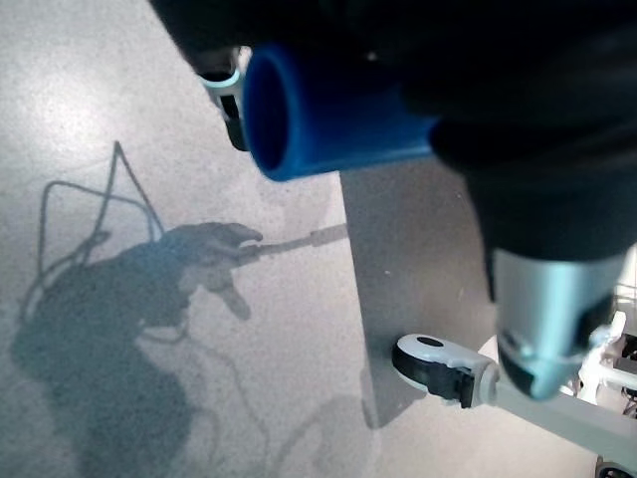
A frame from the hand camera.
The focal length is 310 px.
Question: Compare the depth of point column 140, row 443 and point column 465, row 220; which is closer to the camera?
Answer: Point column 140, row 443

Question: Compare the depth of point column 148, row 113 and point column 325, row 142; which is closer to the camera?
Answer: Point column 325, row 142

Question: Point column 297, row 449 is how far from the camera?
Answer: 46.1 cm

Question: How far is point column 359, row 411 from where the picture was taken?
Answer: 52.5 cm

Question: How far away from the viewer does point column 297, row 457 sit?
Answer: 46.2 cm

Question: What distance is there between point column 148, row 113 and point column 465, row 220?
Answer: 58.2 cm

